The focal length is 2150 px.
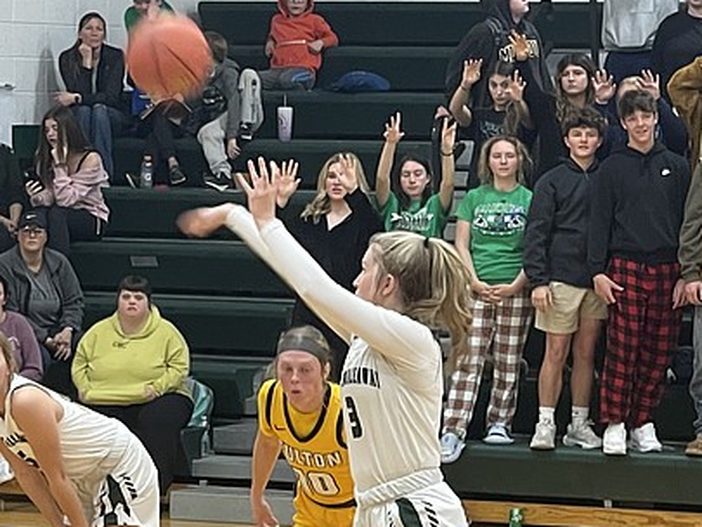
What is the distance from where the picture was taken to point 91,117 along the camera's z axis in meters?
14.7

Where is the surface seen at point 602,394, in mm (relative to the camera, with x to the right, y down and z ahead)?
(1331, 693, 11409)

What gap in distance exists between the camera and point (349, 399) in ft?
17.7

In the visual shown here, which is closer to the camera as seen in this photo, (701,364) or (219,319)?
(701,364)

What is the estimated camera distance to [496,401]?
1175 centimetres

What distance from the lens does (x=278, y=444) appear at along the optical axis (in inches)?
271

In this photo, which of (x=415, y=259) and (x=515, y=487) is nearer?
(x=415, y=259)

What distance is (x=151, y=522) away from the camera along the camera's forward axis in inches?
282

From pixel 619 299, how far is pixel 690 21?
223 centimetres

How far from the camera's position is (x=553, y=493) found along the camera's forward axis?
11466 millimetres

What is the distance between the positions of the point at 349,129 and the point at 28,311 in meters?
3.18

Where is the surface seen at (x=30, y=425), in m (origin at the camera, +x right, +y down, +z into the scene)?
(-1.02, 0.52, 6.81)

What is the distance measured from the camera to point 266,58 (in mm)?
16024

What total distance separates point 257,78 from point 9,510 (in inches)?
163

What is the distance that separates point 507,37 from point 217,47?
206 centimetres

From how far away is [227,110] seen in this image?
1480 cm

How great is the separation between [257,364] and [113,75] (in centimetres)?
283

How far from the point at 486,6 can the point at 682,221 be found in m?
2.95

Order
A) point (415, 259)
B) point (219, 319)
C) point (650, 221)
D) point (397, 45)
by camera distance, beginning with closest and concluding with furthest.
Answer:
point (415, 259) → point (650, 221) → point (219, 319) → point (397, 45)

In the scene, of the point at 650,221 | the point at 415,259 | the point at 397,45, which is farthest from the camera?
the point at 397,45

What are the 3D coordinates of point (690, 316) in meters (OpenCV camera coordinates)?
(1.92, 0.30, 12.22)

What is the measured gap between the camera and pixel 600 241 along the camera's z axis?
11340 mm

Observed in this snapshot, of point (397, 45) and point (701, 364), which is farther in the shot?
point (397, 45)
